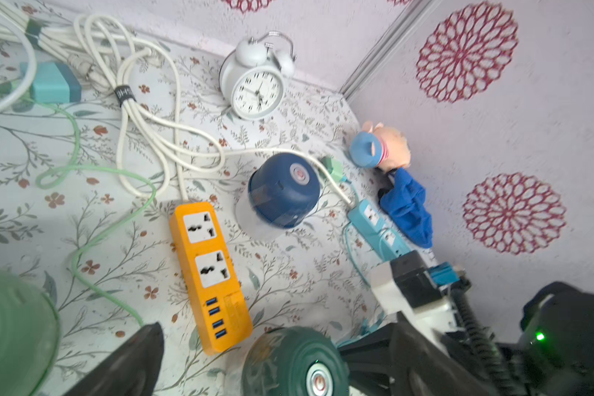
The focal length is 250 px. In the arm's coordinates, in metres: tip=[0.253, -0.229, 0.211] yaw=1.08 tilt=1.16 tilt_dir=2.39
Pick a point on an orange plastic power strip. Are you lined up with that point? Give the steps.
Orange plastic power strip: at (223, 321)
Going straight down, the gripper lands at: (174, 367)
Gap right in the picture ~ 0.033 m
Gap up in the picture ~ 0.037 m
Picture right, in the arm's axes = (cos(yaw), sin(yaw)) = (cos(1.08), sin(1.08)) = (0.471, 0.882)
Picture up, in the arm's axes = (-sin(yaw), cos(yaw)) = (-0.882, 0.471)
Move = gap right * picture right + gap up * picture up = 0.033 * (0.471, 0.882) + 0.037 * (-0.882, 0.471) = (-0.017, 0.047) m
New position = tip + move = (0.253, -0.229) + (-0.017, 0.047) = (0.236, -0.182) m
Length of the move = sqrt((-0.017)**2 + 0.047**2) = 0.050 m
Lined up (within 0.02 m)? 0.050 >= 0.02, so no
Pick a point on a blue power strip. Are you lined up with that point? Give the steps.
Blue power strip: at (389, 246)
Going straight down, the gripper lands at: (174, 367)
Gap right in the picture ~ 0.343 m
Gap up in the picture ~ 0.187 m
Picture right, in the arm's axes = (cos(yaw), sin(yaw)) = (cos(1.08), sin(1.08)) = (0.471, 0.882)
Picture up, in the arm's axes = (-sin(yaw), cos(yaw)) = (-0.882, 0.471)
Move = gap right * picture right + gap up * picture up = 0.343 * (0.471, 0.882) + 0.187 * (-0.882, 0.471) = (-0.003, 0.391) m
New position = tip + move = (0.253, -0.229) + (-0.003, 0.391) = (0.250, 0.162) m
Length of the move = sqrt((-0.003)**2 + 0.391**2) = 0.391 m
Lined up (within 0.02 m)? 0.391 >= 0.02, so no
